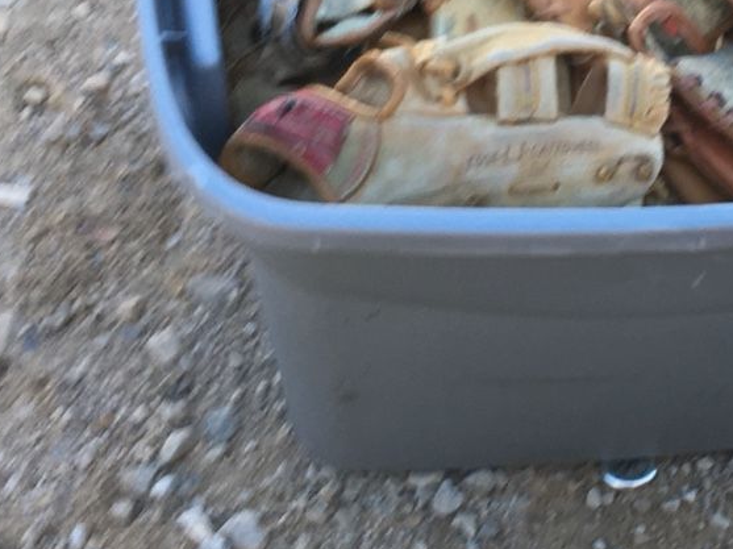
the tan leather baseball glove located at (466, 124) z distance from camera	1.3 metres
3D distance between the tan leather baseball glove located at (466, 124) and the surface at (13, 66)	0.6 metres
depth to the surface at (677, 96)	1.3 metres
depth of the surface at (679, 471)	1.5 metres
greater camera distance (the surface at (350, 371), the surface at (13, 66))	The surface at (13, 66)
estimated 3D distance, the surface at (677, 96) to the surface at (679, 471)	0.3 metres
